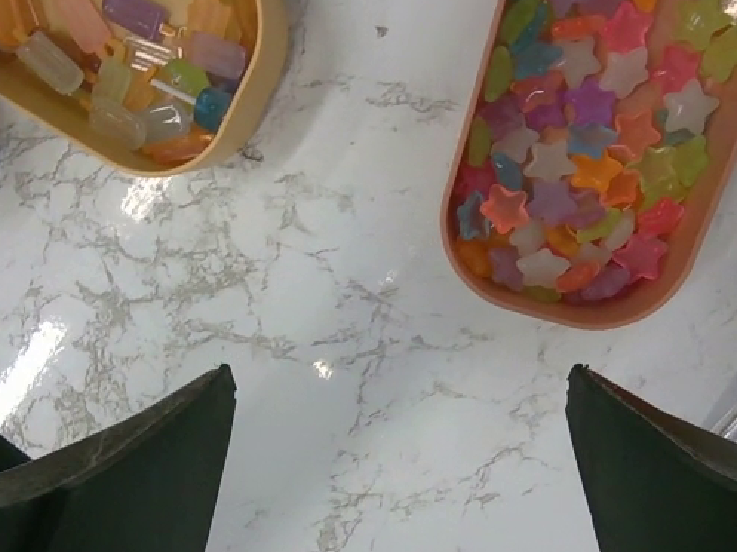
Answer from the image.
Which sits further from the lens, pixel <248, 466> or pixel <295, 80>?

Of pixel <295, 80> and pixel <248, 466>, the more remote from the camera is pixel <248, 466>.

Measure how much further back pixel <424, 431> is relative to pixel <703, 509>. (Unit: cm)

The depth offset of pixel <424, 431> relative to pixel <703, 509> is 22.5 cm.

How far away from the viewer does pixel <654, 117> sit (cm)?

The depth of pixel <654, 117> is 23.8 cm.

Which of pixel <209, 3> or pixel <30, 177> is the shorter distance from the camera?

For pixel <209, 3> versus pixel <30, 177>, closer to the camera is pixel <209, 3>.

